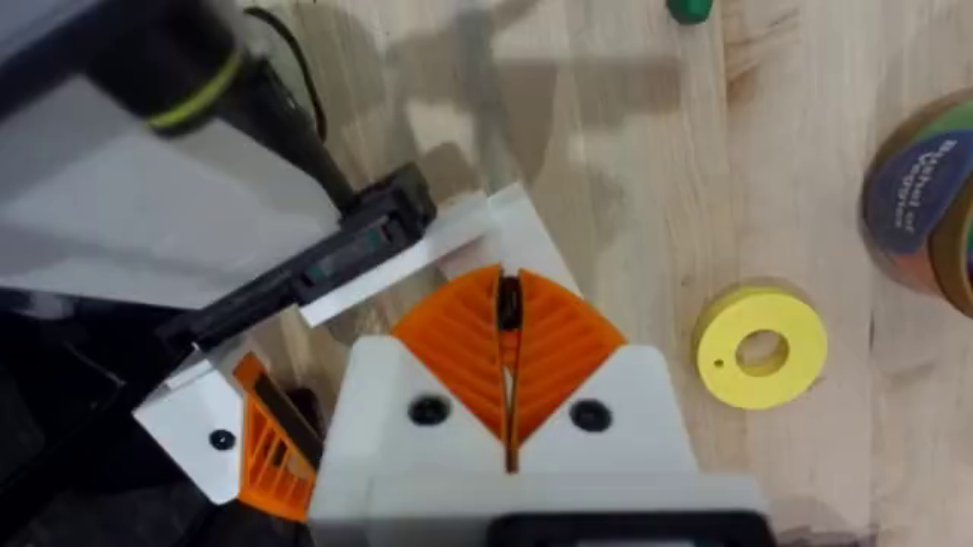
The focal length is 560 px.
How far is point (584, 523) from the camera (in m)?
0.090
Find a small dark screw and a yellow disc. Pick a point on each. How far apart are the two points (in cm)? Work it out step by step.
Small dark screw: at (589, 411), depth ≈ 12.0 cm
Yellow disc: at (762, 385), depth ≈ 39.1 cm
Gap in the image plane ≈ 17.7 cm
Depth gap = 39.1 - 12.0 = 27.1 cm
Total distance = √(gap in the image plane² + depth gap²) = √(17.7² + 27.1²) = 32.4 cm
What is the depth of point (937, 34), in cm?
33.6
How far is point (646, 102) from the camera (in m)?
0.350
